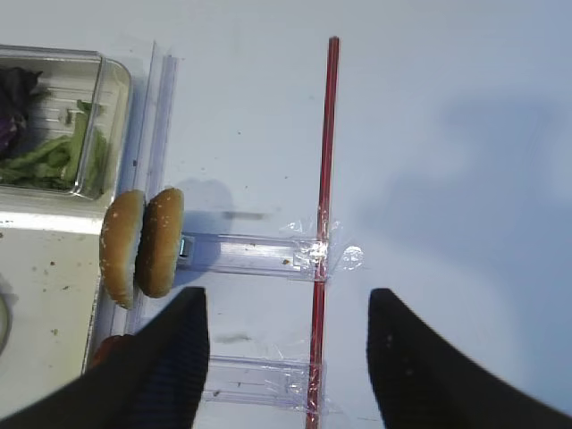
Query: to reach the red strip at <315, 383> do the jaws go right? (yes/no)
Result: Yes.
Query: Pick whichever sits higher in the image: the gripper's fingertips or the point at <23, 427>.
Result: The gripper's fingertips.
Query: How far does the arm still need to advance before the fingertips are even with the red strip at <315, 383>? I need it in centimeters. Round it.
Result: About 20 centimeters.
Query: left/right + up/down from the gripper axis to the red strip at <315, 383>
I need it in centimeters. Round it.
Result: Right: 2 centimeters and down: 21 centimeters.
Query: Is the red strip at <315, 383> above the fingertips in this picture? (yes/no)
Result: No.
